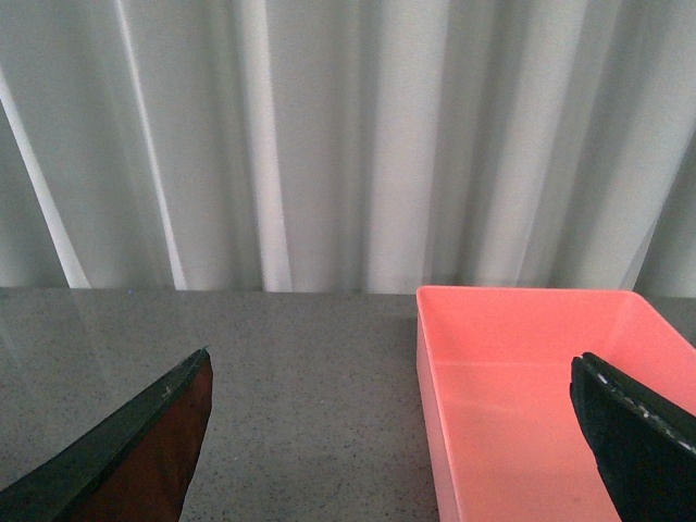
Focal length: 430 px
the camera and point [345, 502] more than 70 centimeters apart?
nope
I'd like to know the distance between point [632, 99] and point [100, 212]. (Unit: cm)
About 73 centimeters, straight-line.
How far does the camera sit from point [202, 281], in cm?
The camera is 67 centimeters from point [202, 281].
